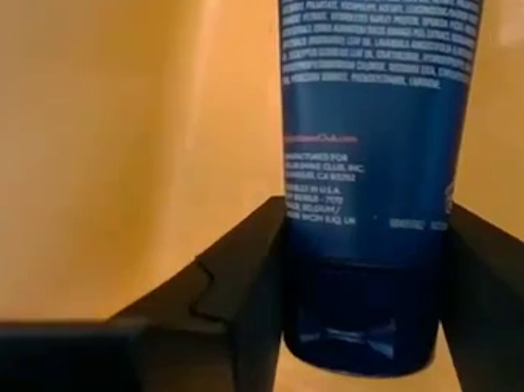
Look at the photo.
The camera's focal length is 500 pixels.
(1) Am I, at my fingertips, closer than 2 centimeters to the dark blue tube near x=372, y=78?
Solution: no
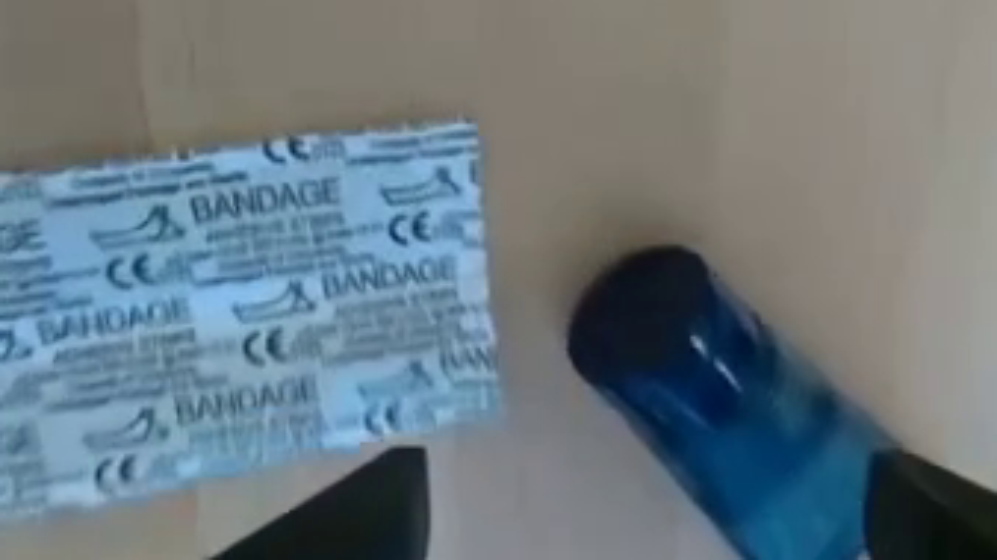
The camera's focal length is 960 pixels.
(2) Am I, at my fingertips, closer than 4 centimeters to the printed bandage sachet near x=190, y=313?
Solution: no
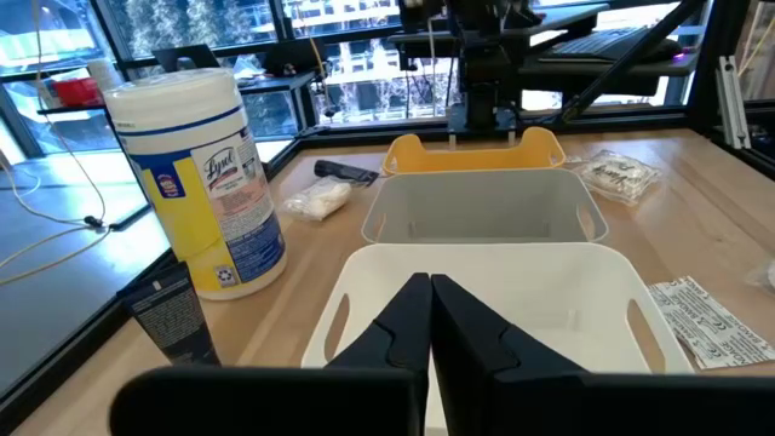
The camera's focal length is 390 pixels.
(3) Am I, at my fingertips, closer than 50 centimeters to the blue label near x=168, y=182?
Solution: yes
